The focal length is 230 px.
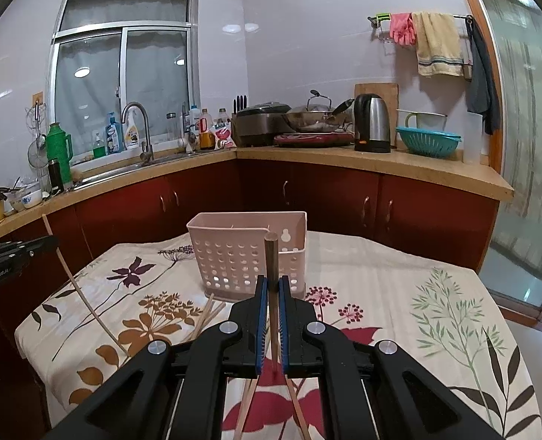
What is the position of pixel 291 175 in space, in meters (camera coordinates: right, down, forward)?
(0.080, -0.173, 0.884)

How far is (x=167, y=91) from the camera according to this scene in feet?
4.58

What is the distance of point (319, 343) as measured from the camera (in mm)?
72

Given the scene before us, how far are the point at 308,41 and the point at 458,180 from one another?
1286 mm

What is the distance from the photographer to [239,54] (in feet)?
4.95

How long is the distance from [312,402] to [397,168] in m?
0.59

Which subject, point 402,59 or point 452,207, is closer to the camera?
point 452,207

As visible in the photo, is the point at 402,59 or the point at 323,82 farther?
the point at 323,82

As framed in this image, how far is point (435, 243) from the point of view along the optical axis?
0.55 m

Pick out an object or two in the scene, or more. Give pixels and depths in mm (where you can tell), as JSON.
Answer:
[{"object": "pink perforated utensil holder", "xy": [251, 254], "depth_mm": 339}, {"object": "glass sliding door", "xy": [534, 172]}]

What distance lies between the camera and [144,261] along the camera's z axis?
0.52 m

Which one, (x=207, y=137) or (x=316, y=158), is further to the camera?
(x=207, y=137)

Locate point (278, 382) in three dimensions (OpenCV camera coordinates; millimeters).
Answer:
(9, 203, 235)

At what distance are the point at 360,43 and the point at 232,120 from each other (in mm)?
923

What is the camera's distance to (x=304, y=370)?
65 mm

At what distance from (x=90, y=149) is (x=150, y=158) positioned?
0.53 meters

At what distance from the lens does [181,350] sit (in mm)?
71

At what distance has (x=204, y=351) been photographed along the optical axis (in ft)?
0.21
